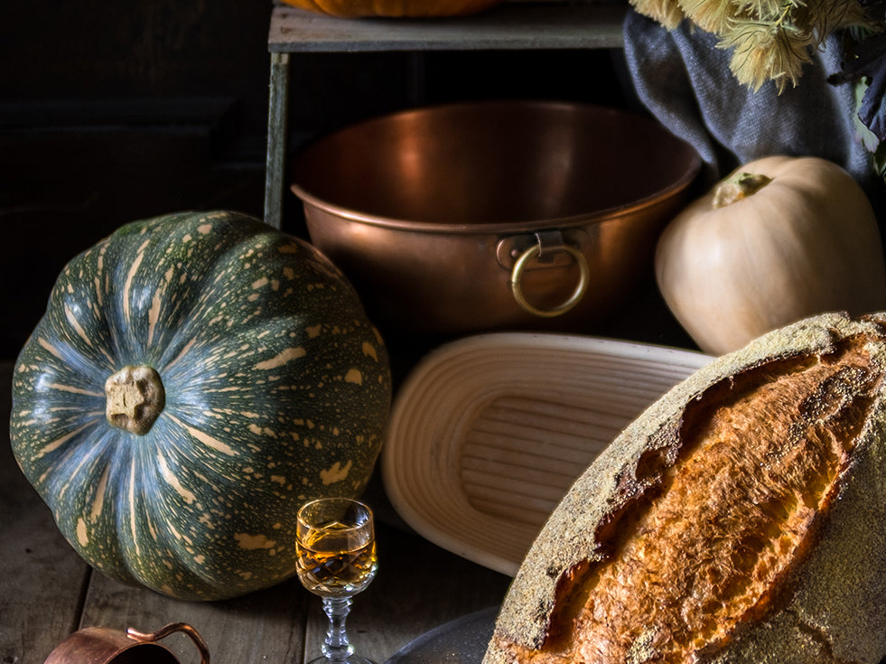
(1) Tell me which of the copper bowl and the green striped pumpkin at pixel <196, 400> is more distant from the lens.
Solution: the copper bowl
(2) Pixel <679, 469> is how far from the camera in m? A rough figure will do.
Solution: approximately 0.93 m
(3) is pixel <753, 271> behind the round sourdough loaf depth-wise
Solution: yes
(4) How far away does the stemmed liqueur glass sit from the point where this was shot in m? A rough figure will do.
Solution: approximately 0.94 m
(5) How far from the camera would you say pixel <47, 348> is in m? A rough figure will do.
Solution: approximately 1.05 m
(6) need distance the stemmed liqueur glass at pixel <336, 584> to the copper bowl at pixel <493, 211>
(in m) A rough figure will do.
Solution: approximately 0.39 m
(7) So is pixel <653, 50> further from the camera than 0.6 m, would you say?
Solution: yes
